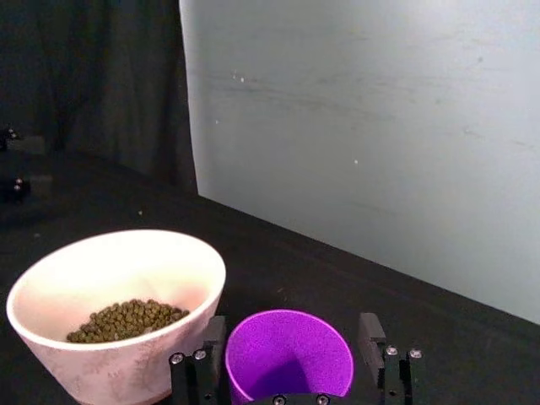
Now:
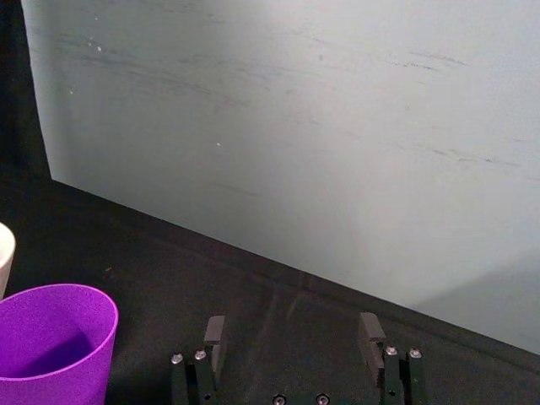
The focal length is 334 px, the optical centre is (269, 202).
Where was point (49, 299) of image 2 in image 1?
[272, 322]
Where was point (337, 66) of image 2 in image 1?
[502, 67]
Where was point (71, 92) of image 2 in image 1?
[217, 121]
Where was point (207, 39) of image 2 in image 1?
[346, 57]
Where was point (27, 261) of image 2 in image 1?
hidden
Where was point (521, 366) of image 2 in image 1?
out of view
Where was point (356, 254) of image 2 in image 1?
[527, 284]
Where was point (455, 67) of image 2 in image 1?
out of view
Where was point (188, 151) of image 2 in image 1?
[324, 170]
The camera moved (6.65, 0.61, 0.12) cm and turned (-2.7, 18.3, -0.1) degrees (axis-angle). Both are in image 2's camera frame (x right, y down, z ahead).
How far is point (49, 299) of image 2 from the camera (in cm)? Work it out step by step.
Same point in image 1: (272, 322)
Lens distortion: small
Corrected for the turn = (272, 322) rotated by (2.7, -18.3, 0.1) degrees = (162, 310)
Shift in x = 162 − 49 = 113 px
Pixels from centre = 162 − 269 = -107 px
Depth = (focal length × move right − pixels from centre × move ahead) ÷ shift = (334 × 6.65 − (-107) × 0.12) ÷ 113 = (2221.1 − (-12.84)) ÷ 113 = 2233.94 ÷ 113 = 19.8 cm
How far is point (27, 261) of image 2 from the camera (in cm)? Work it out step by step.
Same point in image 1: hidden, so can't triangulate
Estimated depth ≈ 33.8 cm
